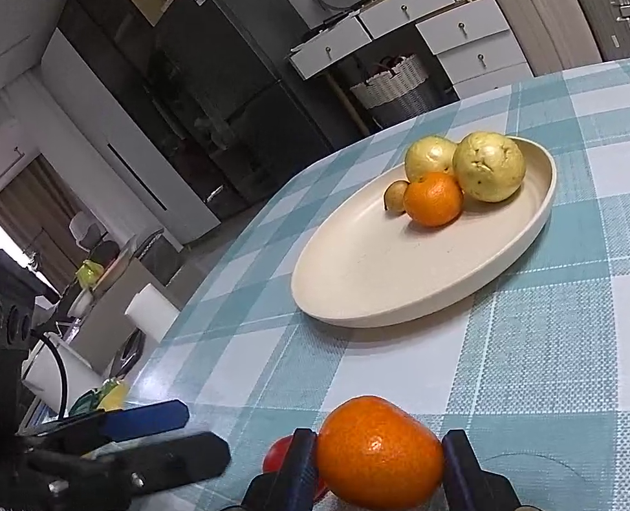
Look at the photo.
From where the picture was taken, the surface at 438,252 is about 9.2 inches away.
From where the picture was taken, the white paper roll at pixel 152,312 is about 24.8 inches away.
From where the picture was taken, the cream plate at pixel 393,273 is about 9.8 inches away.
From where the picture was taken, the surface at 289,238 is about 17.6 inches away.
